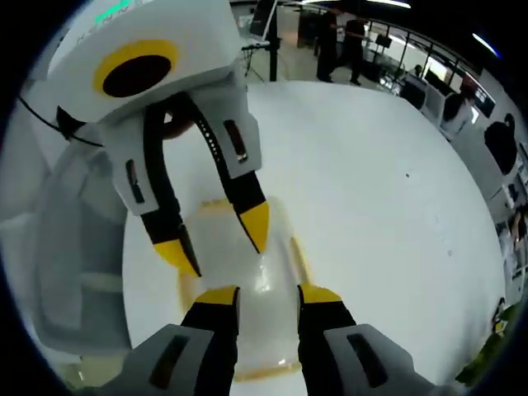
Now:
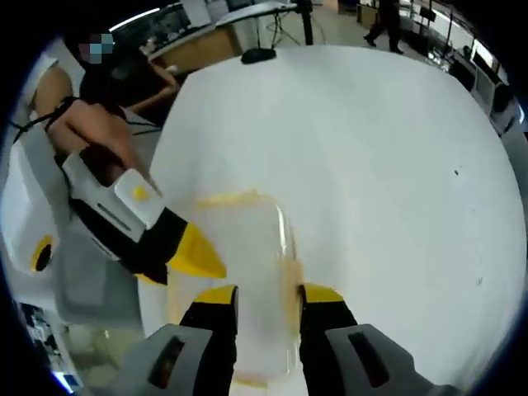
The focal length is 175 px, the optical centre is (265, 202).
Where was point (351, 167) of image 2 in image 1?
[319, 181]
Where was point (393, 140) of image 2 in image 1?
[351, 158]
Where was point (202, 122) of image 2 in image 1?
[182, 148]
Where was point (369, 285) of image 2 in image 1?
[352, 271]
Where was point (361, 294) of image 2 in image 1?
[348, 279]
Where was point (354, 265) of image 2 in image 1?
[336, 256]
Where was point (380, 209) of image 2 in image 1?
[347, 210]
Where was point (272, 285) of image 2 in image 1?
[269, 285]
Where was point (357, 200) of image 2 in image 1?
[328, 206]
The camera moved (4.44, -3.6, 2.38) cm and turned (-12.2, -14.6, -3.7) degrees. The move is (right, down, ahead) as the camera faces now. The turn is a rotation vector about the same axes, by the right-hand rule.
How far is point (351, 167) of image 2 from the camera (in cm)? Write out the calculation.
In image 1: (319, 181)
Lens distortion: too large to triangulate
Depth: about 21.8 cm
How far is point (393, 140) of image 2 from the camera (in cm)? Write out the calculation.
In image 1: (351, 158)
Lens distortion: too large to triangulate
Depth: about 21.7 cm
